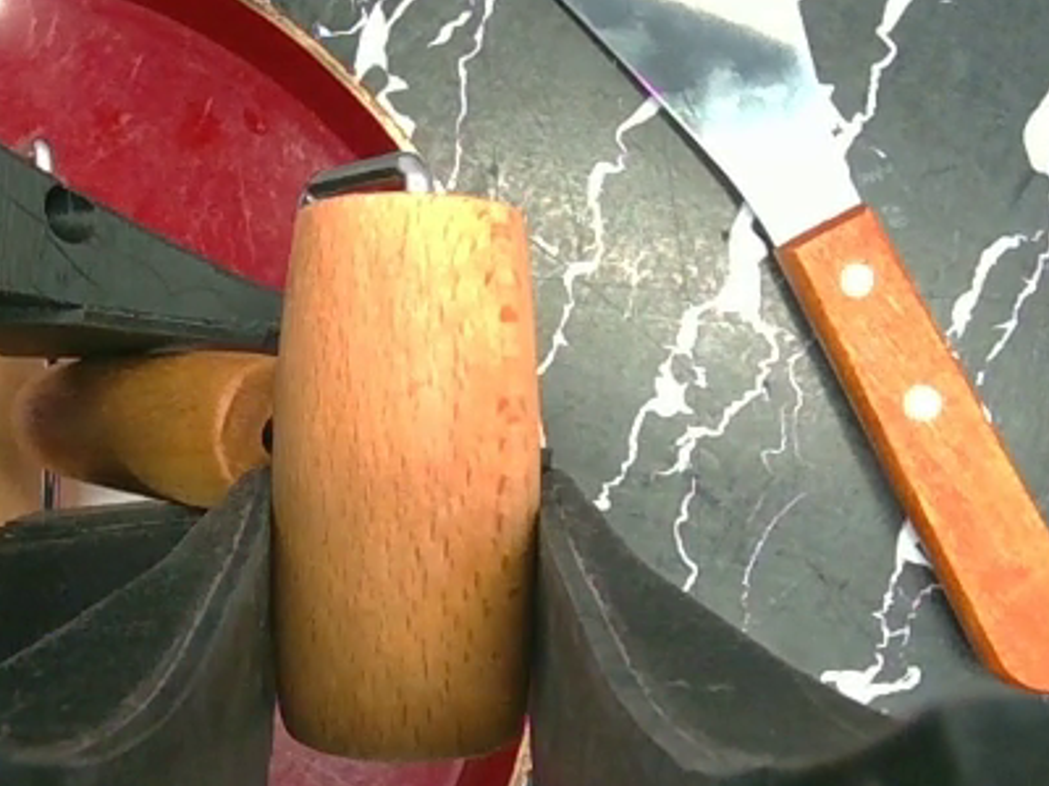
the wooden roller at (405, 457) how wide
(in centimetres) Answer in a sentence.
The real-world width of the wooden roller at (405, 457) is close to 2.9 centimetres.
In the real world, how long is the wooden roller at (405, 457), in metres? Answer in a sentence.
In real life, the wooden roller at (405, 457) is about 0.059 metres long.
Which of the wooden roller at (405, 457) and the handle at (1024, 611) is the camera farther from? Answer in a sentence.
Between the handle at (1024, 611) and the wooden roller at (405, 457), the one that lies farther from the camera is the handle.
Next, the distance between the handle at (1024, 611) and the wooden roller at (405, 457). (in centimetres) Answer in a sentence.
The estimated distance from the wooden roller at (405, 457) to the handle at (1024, 611) is 19.3 centimetres.
